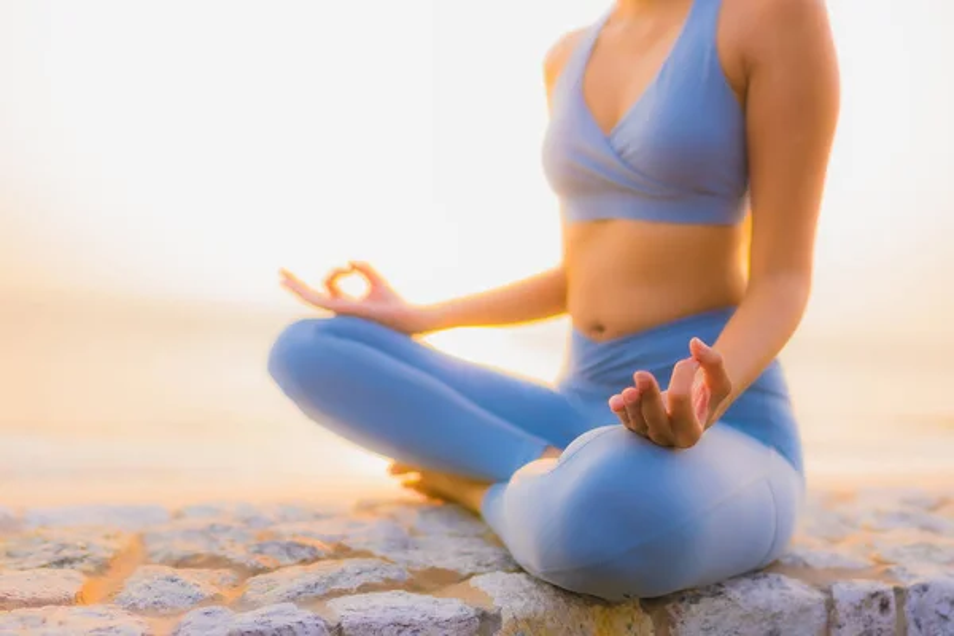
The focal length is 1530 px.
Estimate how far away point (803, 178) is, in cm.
183.0
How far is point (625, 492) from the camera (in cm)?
170.0
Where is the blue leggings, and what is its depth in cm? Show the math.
Pixel: (574, 493)
Edge pixels: (274, 355), (784, 541)
Apparent span = √((784 - 274)² + (541 - 355)²) = 543 px
Actual span ≈ 66.0 cm
Depth = focal length · actual span / apparent span = 1530 · 66.0 / 543 = 186.0 cm
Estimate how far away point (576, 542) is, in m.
1.732
